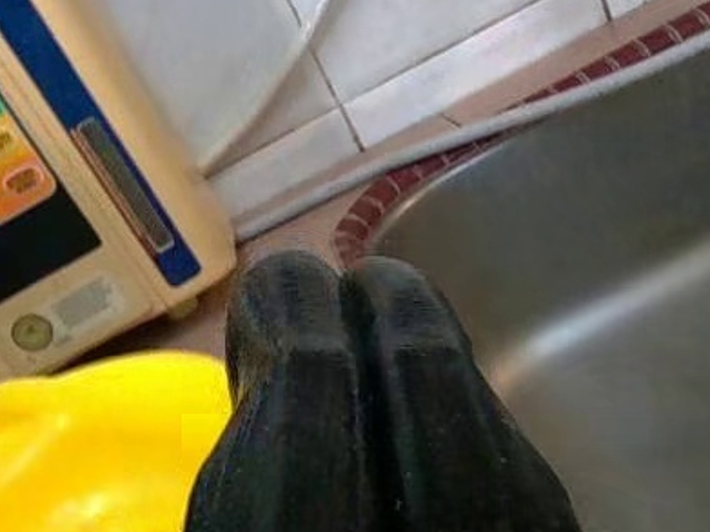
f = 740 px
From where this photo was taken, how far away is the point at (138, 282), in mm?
Approx. 333 millimetres.
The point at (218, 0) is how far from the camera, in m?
Approx. 0.455 metres.
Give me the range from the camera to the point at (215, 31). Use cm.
Approx. 46.0 centimetres.
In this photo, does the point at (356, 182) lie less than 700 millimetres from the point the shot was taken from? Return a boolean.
True
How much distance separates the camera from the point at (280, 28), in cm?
Approx. 46.5 centimetres.
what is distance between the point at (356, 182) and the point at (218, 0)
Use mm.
Approx. 149 millimetres.
